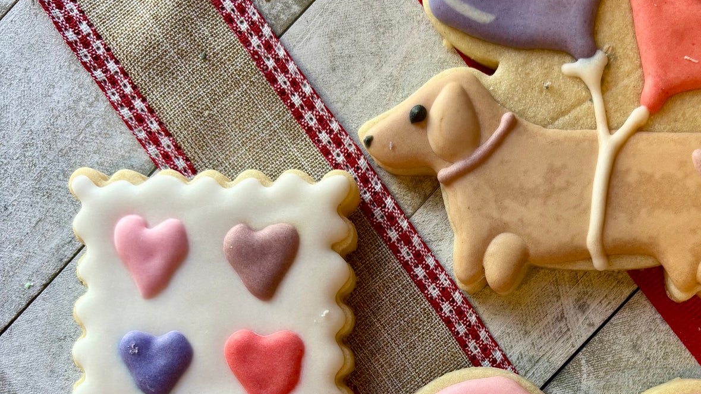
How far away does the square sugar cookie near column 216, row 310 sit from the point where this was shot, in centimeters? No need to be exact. ~28 cm
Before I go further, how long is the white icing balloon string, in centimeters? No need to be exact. ~5 cm
